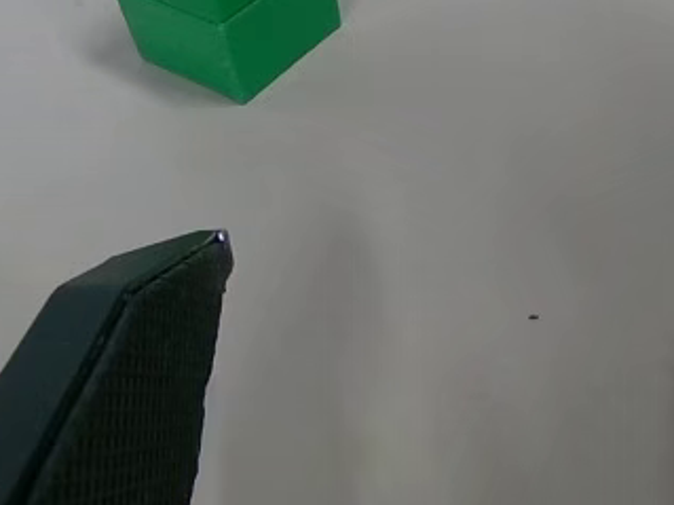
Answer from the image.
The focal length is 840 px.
Question: For the spot at pixel (210, 64) and the spot at pixel (425, 265), how much farther from the camera is the first, in cm?
Answer: 3.2 cm

Question: Find the depth of the spot at pixel (277, 446). Use cm.
Answer: 10.9 cm

Question: Which would the camera see as farther away: the spot at pixel (491, 288) or the spot at pixel (415, 153)?
Answer: the spot at pixel (415, 153)

